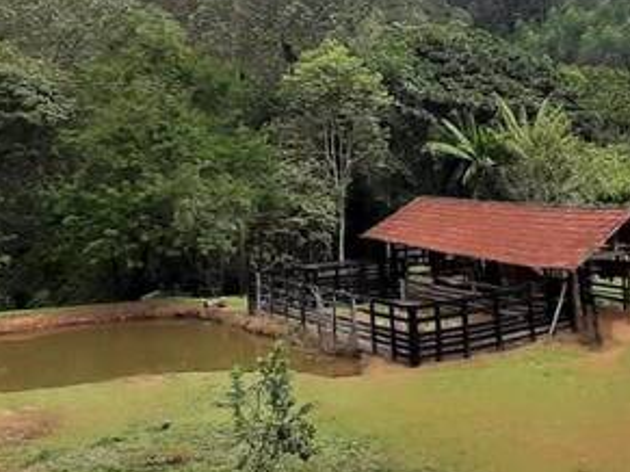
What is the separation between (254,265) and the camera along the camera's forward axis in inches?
865

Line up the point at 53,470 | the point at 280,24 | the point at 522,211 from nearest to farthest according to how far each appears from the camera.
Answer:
1. the point at 53,470
2. the point at 522,211
3. the point at 280,24

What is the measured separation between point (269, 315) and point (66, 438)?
8.38 metres

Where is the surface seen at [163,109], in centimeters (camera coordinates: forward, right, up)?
(2271, -417, 357)

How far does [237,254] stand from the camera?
78.1 ft

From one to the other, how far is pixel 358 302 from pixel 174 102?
819cm

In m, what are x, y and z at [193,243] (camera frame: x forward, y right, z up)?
(21.53, -3.08, -0.13)

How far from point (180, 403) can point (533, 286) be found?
7006 mm

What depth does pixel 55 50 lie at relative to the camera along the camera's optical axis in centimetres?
2751

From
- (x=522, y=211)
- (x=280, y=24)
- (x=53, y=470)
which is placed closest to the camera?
(x=53, y=470)

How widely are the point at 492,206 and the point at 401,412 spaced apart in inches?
305

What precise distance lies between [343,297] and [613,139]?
67.4 feet

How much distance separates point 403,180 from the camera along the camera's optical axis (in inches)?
1068

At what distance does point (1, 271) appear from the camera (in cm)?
2342

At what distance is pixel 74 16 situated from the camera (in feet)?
92.6

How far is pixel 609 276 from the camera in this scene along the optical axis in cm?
1722

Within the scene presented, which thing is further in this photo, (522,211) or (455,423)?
(522,211)

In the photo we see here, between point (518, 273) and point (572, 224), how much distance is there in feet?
7.65

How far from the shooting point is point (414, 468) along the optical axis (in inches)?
376

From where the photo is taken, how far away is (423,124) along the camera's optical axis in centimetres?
2665

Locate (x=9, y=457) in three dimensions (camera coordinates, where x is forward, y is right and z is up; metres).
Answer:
(10.86, -3.70, -2.66)

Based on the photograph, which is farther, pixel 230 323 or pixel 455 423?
pixel 230 323

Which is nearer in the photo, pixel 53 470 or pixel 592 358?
pixel 53 470
